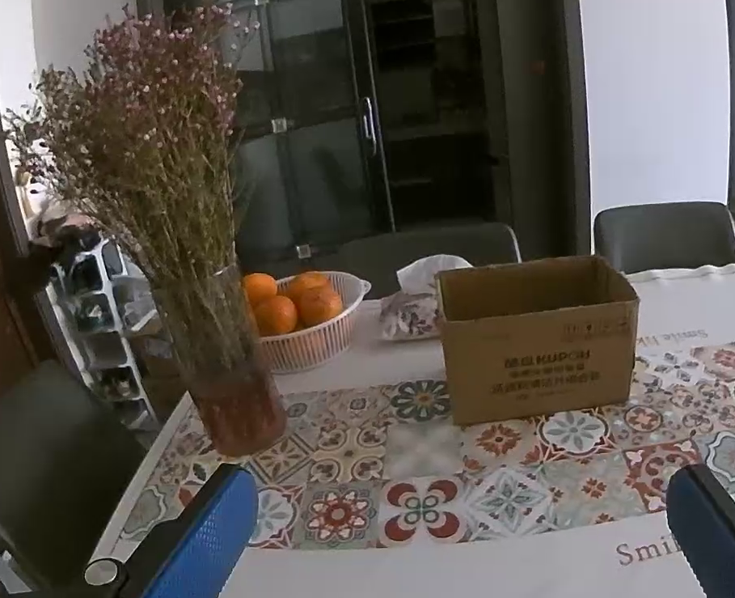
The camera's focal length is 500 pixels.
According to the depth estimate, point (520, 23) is 1.60 m from the camera.
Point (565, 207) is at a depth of 1.79 m.
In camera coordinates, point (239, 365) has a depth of 0.60 m.
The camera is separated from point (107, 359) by 1.92 m.
